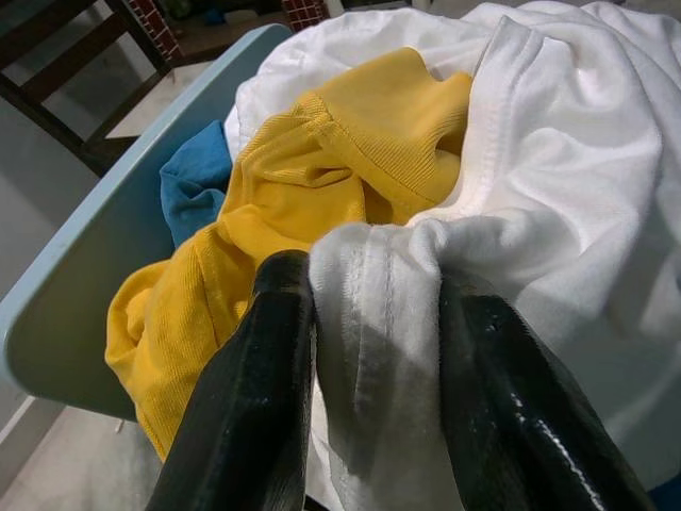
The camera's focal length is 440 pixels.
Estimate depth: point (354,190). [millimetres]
199 mm
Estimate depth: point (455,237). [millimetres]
91 mm
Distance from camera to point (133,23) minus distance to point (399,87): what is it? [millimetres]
802 mm
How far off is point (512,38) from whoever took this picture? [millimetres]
186 mm
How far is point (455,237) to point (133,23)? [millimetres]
1182 mm
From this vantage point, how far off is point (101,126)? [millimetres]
935 mm
